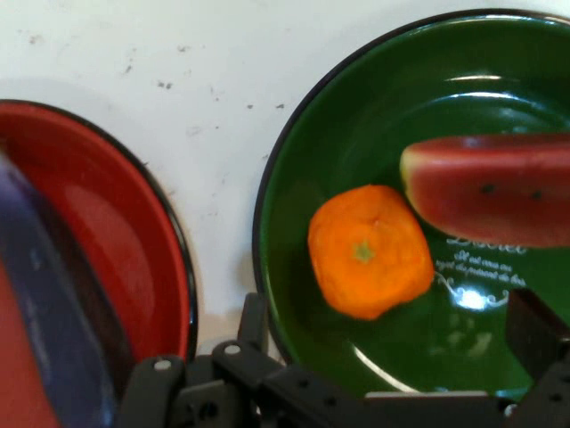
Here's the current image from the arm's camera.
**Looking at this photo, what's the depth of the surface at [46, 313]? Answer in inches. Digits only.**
11

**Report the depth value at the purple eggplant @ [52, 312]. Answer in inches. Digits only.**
11

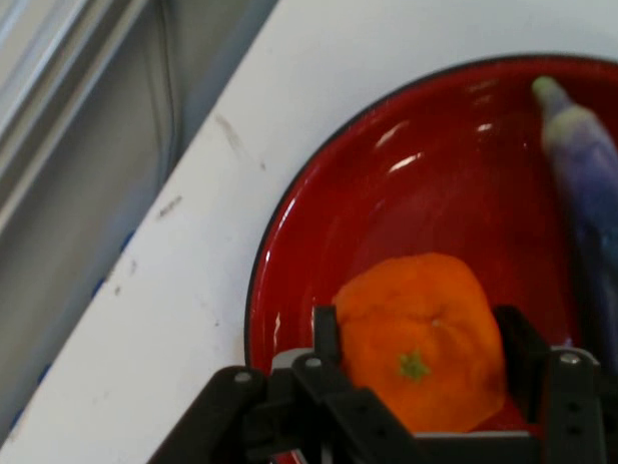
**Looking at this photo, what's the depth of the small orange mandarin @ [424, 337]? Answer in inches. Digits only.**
6

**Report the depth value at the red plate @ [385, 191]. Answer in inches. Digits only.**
12

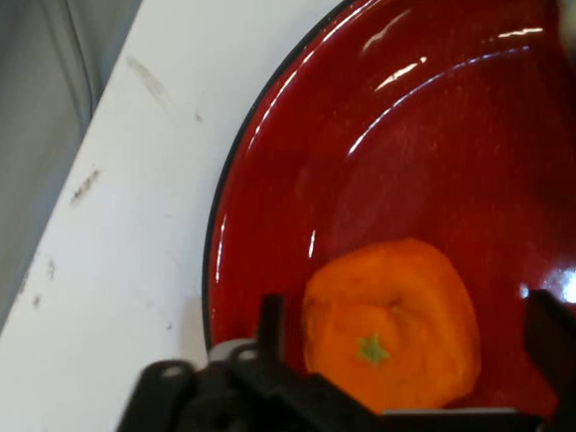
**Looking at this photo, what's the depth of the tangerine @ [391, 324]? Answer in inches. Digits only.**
8

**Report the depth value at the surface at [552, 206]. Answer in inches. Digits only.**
9

